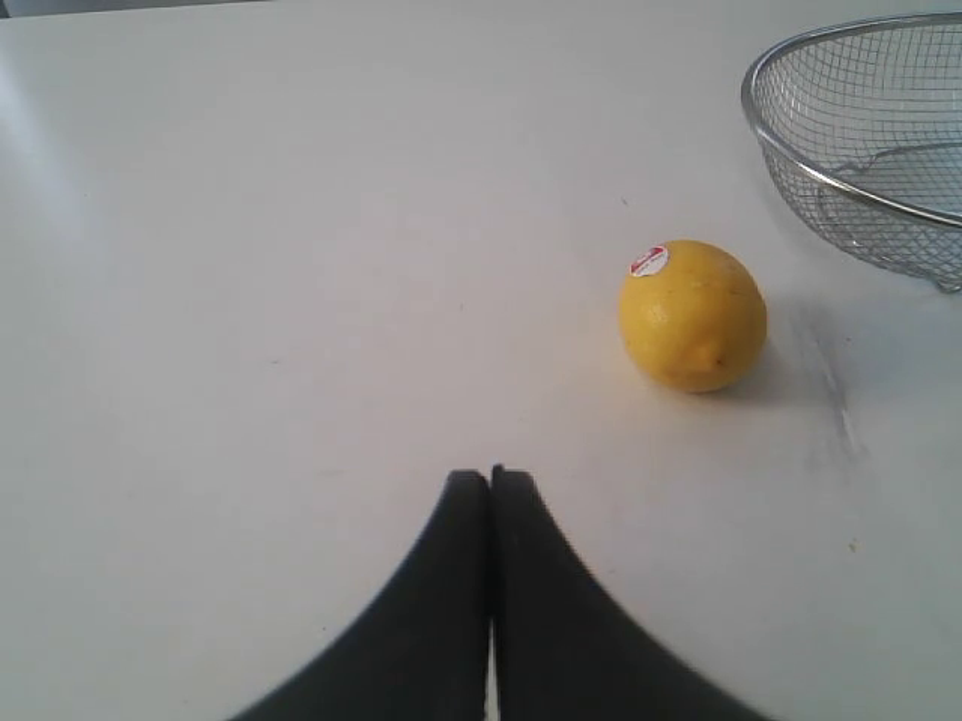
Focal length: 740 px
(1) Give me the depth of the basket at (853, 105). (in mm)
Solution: 423 mm
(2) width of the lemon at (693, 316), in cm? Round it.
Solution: 5 cm
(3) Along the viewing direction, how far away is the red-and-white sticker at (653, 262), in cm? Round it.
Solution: 29 cm
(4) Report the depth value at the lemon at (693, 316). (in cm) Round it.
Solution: 27 cm
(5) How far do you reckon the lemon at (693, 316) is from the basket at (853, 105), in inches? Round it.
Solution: 9 in
